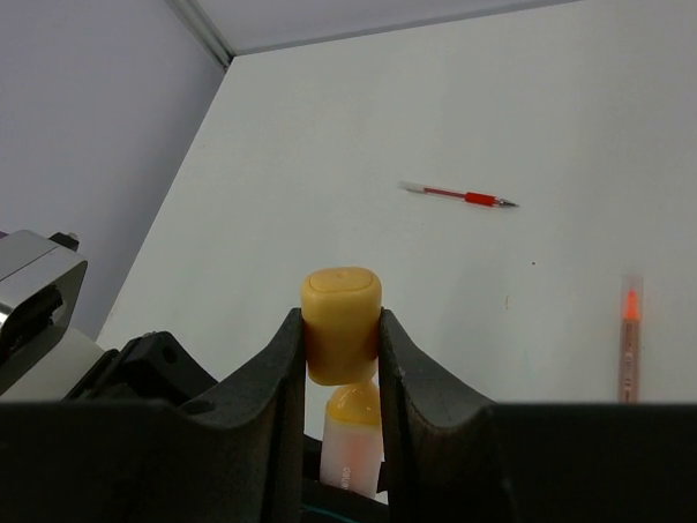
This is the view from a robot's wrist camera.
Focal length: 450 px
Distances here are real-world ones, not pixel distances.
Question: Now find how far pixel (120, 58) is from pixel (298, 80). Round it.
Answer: ~26 cm

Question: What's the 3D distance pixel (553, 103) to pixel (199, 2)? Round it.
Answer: ~59 cm

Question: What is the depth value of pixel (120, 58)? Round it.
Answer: ~66 cm

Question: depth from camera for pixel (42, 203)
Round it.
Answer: ~59 cm

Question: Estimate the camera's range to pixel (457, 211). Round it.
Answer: ~48 cm

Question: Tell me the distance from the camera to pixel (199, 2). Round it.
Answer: ~74 cm

